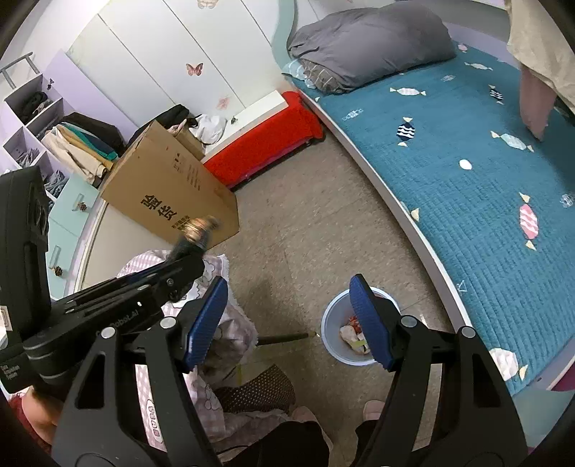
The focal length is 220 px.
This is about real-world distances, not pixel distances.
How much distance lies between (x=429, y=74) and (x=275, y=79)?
1.061 meters

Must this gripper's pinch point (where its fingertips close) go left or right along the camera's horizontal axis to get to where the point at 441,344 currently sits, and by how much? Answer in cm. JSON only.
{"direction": "right", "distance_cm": 5.7}

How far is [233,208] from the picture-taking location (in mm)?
1471

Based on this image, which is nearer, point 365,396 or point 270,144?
point 365,396

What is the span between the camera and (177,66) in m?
1.098

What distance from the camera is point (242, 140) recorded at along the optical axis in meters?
1.315

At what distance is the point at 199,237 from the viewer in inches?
6.44

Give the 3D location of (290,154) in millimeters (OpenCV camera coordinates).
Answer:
(10, -484, 1563)

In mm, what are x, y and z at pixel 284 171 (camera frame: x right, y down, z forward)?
(-30, -342, 1498)

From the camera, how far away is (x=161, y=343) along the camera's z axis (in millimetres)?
59

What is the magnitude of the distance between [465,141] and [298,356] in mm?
1051

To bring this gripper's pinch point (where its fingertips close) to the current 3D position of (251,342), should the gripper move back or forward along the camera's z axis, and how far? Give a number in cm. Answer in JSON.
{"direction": "forward", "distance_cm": 34.9}

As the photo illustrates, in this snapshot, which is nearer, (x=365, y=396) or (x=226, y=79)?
(x=365, y=396)

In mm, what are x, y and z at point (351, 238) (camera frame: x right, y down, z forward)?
(297, 82, 1027)

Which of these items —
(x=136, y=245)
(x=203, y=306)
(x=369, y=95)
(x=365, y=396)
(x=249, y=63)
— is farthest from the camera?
(x=249, y=63)

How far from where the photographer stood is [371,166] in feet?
2.203

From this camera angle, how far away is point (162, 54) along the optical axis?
3.234 feet

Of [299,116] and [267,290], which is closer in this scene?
[267,290]

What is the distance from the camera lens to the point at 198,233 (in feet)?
0.538

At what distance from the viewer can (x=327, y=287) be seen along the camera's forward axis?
0.960 metres

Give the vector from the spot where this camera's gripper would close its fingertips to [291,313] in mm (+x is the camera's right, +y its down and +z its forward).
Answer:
(12, 390, 840)

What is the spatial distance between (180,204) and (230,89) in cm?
89.8

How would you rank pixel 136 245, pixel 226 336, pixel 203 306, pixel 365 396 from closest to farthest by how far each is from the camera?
pixel 203 306 → pixel 226 336 → pixel 365 396 → pixel 136 245

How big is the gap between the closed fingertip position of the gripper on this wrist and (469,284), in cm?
45.9

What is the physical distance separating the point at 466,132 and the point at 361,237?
66.0cm

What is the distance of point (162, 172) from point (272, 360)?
3.452ft

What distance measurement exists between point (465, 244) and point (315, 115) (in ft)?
4.023
